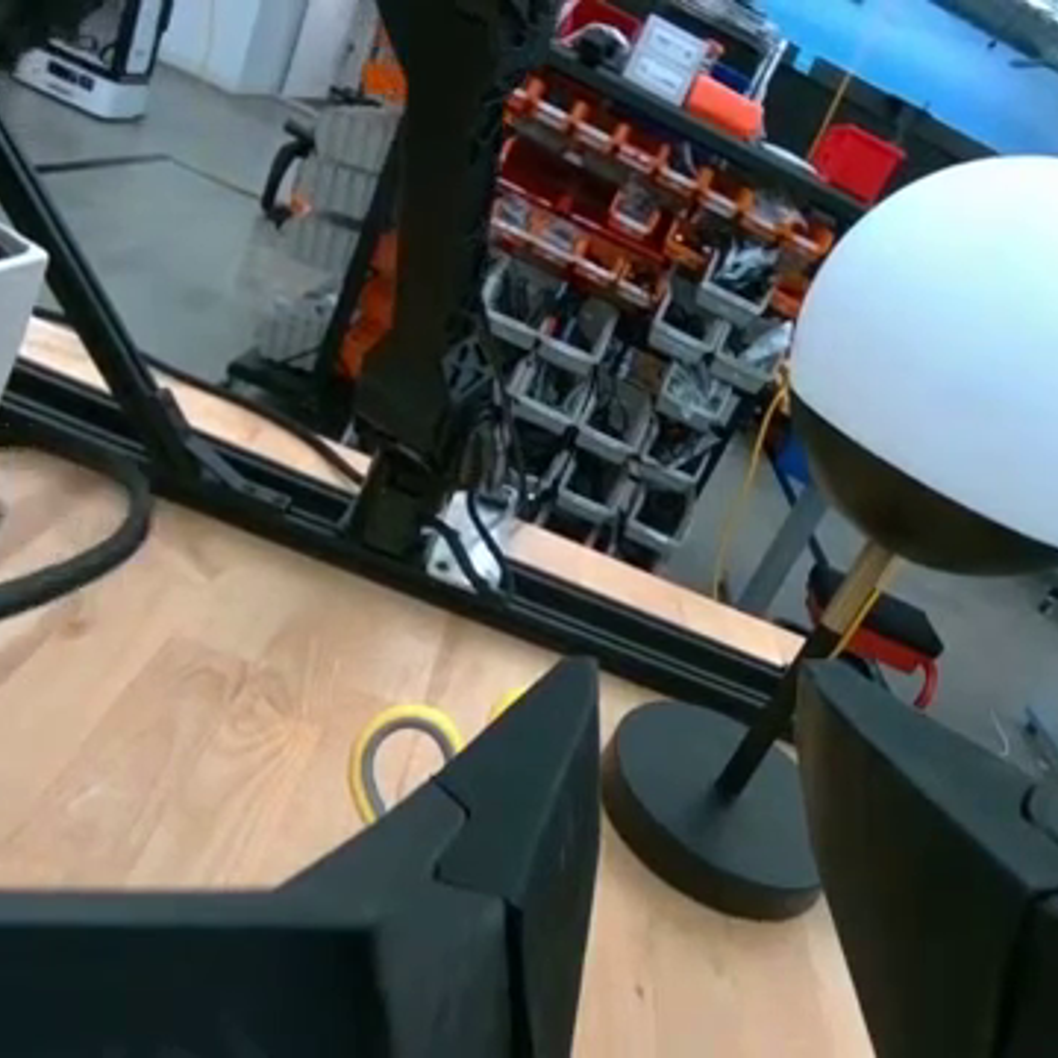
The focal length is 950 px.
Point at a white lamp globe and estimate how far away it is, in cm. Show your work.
Pixel: (1009, 348)
Opposite edges: (1010, 157), (1010, 574)
Size in pixels = 574 − 157 = 417 px
True size ≈ 18.6 cm
Depth = focal length × true size / size in pixels = 950 × 18.6 / 417 = 42.4 cm
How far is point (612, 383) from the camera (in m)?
2.255
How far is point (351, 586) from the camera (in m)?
0.622
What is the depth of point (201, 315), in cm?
309.9
